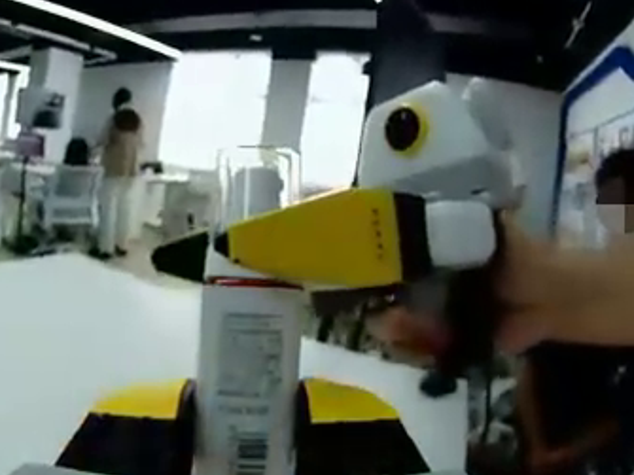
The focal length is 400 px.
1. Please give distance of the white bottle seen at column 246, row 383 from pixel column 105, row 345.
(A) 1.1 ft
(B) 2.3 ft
B
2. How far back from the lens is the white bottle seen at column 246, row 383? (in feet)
0.3 ft.
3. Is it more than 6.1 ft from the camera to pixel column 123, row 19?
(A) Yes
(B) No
A
